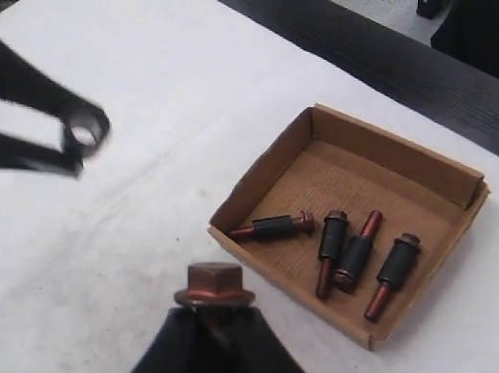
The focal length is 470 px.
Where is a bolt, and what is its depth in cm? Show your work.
Pixel: (400, 262)
Opposite edges: (370, 321), (413, 235)
Apparent span = sqrt((413 - 370)^2 + (321 - 235)^2) = 96 px
Physical span ≈ 7.3 cm
Depth = focal length * physical span / apparent span = 470 * 7.3 / 96 = 35.7 cm
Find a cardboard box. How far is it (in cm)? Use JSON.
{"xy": [331, 161], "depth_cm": 43.2}
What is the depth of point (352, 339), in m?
0.35
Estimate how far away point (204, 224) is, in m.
0.44
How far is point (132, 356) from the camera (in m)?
0.40
